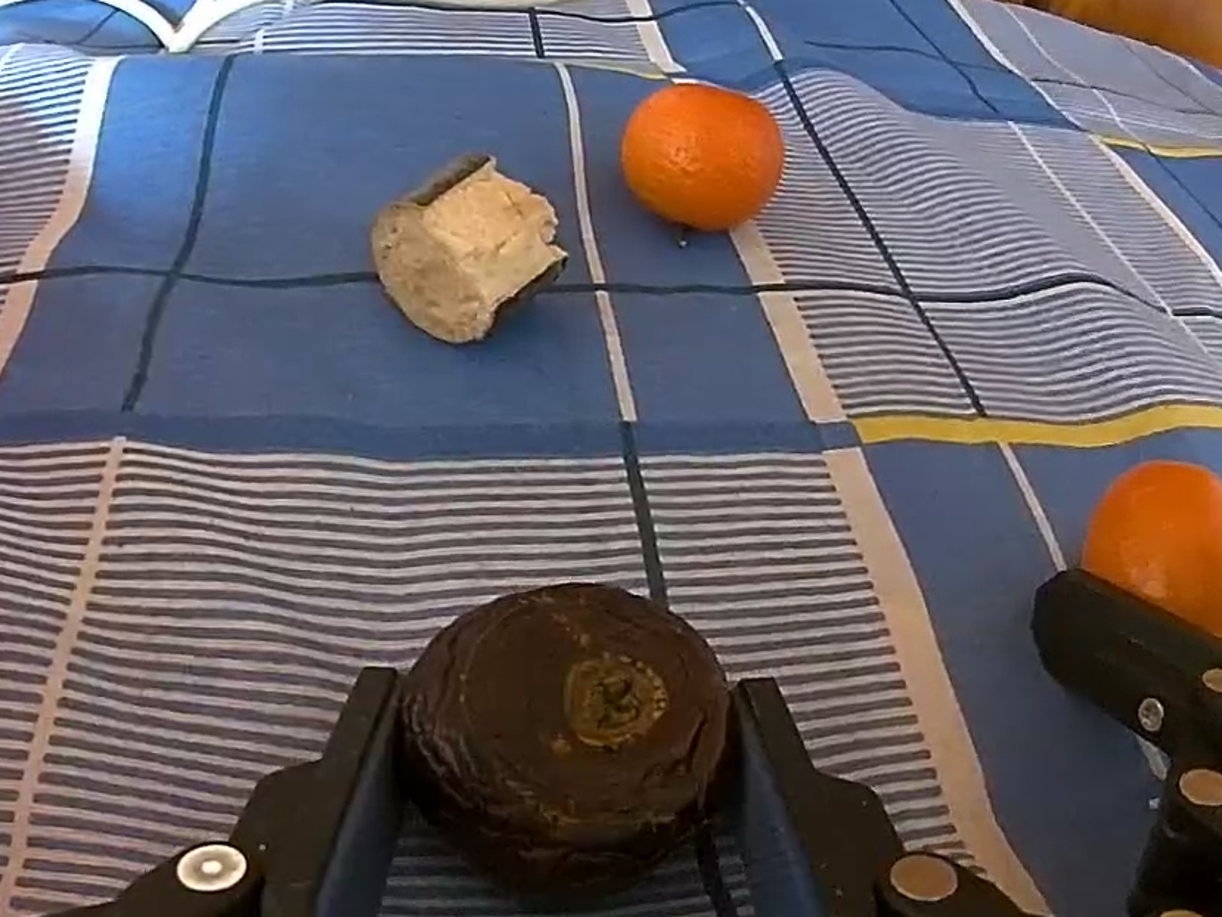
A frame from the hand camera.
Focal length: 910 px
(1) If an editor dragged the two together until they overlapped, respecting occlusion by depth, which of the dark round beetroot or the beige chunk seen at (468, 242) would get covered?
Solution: the beige chunk
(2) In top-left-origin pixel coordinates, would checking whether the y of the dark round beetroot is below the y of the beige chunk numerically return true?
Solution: no
